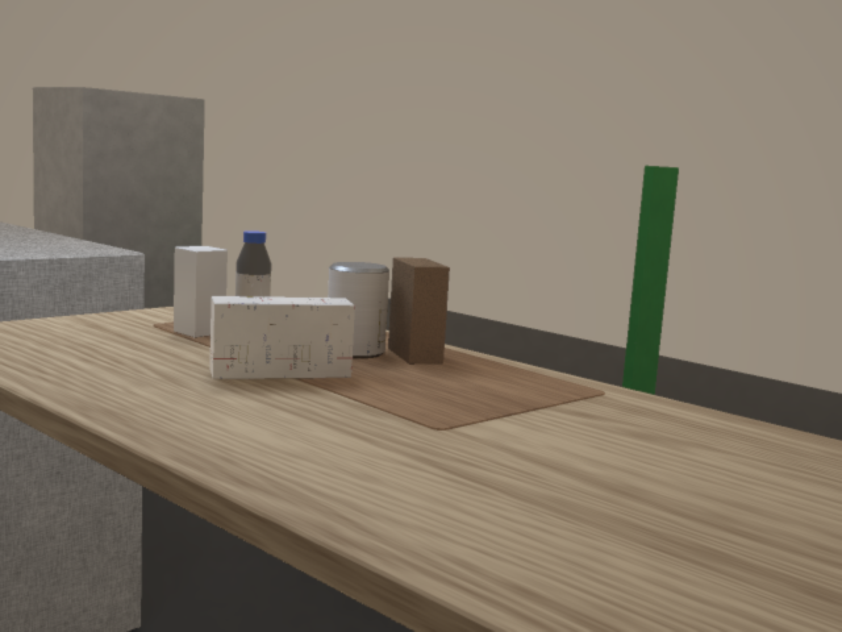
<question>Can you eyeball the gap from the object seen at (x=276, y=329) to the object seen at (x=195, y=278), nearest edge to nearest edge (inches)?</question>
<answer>7</answer>
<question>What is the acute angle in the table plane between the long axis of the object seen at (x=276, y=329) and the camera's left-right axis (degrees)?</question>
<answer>17</answer>
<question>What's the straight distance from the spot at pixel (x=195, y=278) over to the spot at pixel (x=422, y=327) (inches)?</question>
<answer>12</answer>
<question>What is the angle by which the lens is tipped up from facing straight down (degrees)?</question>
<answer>80</answer>
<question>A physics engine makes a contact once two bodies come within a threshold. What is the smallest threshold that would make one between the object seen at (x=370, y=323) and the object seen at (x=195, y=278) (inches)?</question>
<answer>6</answer>
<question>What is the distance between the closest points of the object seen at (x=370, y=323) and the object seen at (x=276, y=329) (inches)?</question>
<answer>2</answer>
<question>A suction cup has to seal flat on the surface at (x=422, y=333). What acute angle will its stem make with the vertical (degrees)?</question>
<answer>90</answer>
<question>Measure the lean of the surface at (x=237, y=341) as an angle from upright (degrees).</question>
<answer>0</answer>
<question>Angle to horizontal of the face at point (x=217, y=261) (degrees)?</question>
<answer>90</answer>
